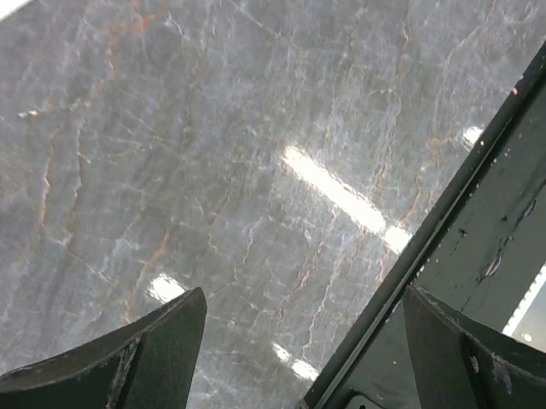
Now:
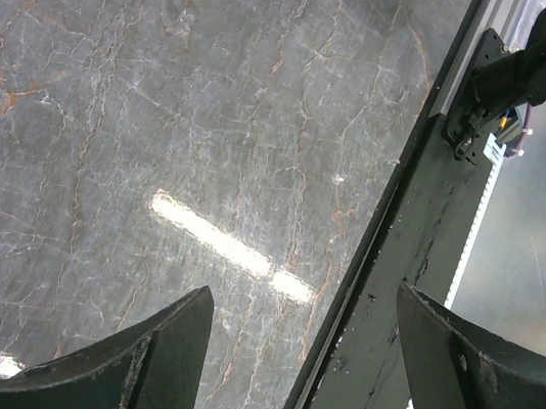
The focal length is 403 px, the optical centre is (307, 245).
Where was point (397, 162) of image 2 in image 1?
[512, 90]
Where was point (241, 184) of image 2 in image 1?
[334, 104]
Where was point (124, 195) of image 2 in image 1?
[226, 108]
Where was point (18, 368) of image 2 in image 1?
[138, 242]
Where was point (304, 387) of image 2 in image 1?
[381, 308]
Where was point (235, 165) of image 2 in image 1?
[329, 85]
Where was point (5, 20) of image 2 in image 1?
out of view
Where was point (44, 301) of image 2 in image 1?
[159, 191]
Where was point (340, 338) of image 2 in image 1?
[422, 268]
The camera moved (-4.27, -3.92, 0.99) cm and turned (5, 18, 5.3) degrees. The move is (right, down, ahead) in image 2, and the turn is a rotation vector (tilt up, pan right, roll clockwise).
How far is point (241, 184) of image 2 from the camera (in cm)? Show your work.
Match in image 1: (334, 104)
Lens distortion: small
With the camera's turn undone = (334, 104) rotated by (-5, -18, -5.3) degrees = (195, 143)
Parallax in x = 195 − 241 = -46 px
Pixels from centre = 195 − 307 = -112 px
Depth = (focal length × move right − pixels from centre × move ahead) ÷ parallax = (403 × (-4.27) − (-112) × 0.99) ÷ (-46) = (-1720.81 − (-110.88)) ÷ (-46) = -1609.93 ÷ (-46) = 35.0 cm
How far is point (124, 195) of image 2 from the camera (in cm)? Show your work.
Match in image 1: (226, 108)
Lens distortion: small
With the camera's turn undone = (226, 108) rotated by (-5, -18, -5.3) degrees = (72, 147)
Parallax in x = 72 − 124 = -52 px
Pixels from centre = 72 − 307 = -235 px
Depth = (focal length × move right − pixels from centre × move ahead) ÷ parallax = (403 × (-4.27) − (-235) × 0.99) ÷ (-52) = (-1720.81 − (-232.65)) ÷ (-52) = -1488.16 ÷ (-52) = 28.6 cm
